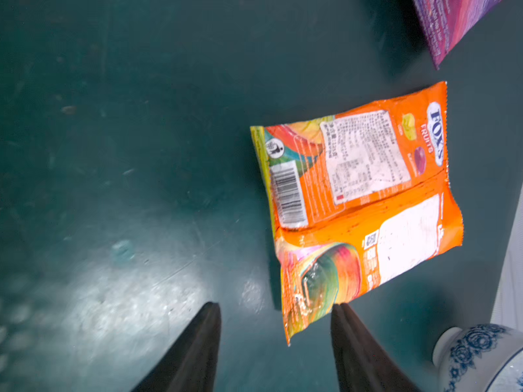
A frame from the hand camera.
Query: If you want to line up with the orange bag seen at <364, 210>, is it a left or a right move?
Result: The orange bag seen at <364, 210>? right.
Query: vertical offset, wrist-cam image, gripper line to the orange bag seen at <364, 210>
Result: That's 1.3 cm up, gripper frame.
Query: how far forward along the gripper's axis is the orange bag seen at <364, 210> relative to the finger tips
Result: 6.2 cm more.
